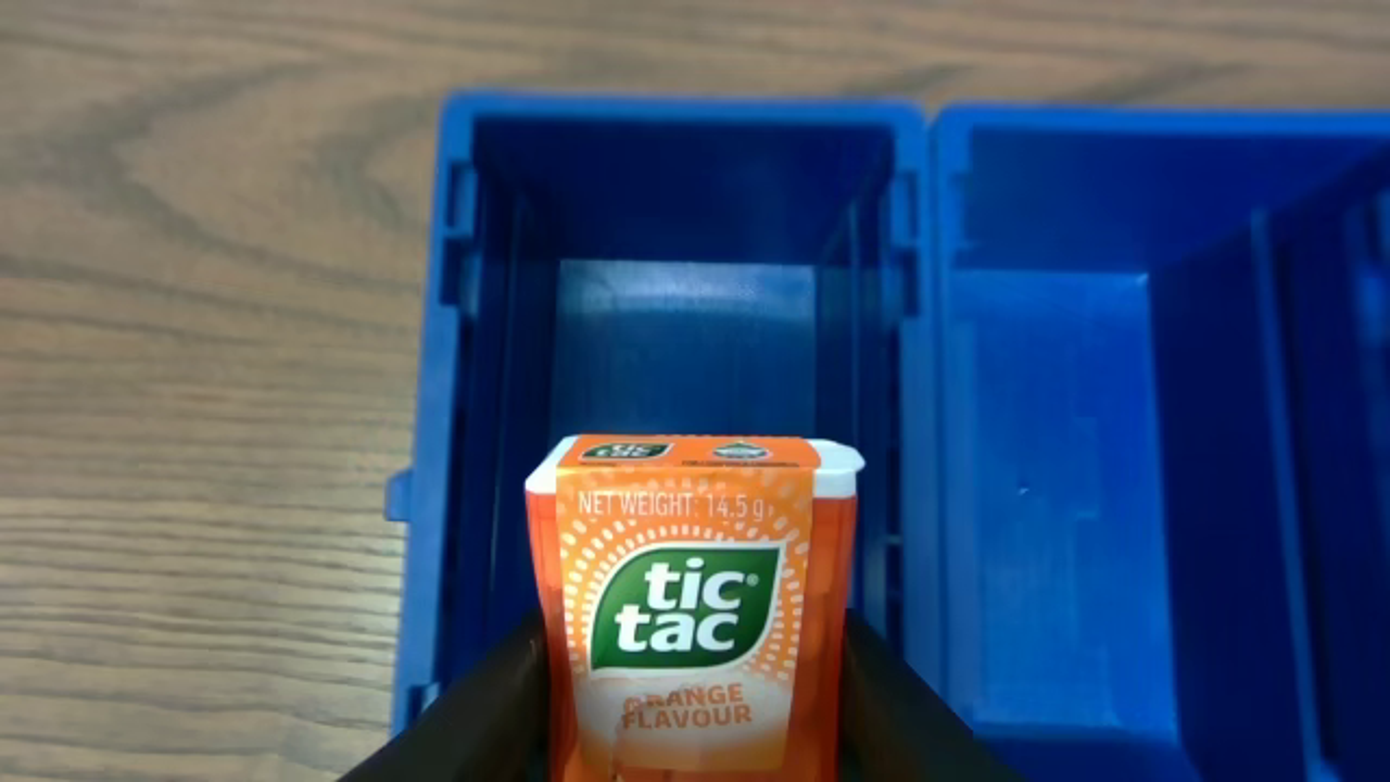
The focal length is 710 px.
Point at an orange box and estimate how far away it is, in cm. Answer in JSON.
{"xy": [691, 528], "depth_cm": 7.2}
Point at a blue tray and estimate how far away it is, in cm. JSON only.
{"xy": [967, 294], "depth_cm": 21.4}
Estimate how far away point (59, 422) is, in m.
0.215
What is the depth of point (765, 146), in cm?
15.4
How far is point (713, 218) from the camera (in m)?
0.188
